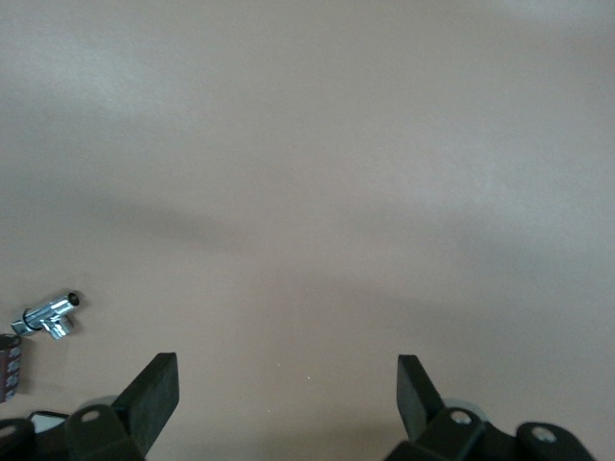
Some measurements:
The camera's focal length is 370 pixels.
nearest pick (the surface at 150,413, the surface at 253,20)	the surface at 150,413
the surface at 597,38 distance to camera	34.3 centimetres
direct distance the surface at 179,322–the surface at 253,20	29.5 centimetres
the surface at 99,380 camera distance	38.9 centimetres
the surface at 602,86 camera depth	35.3 centimetres
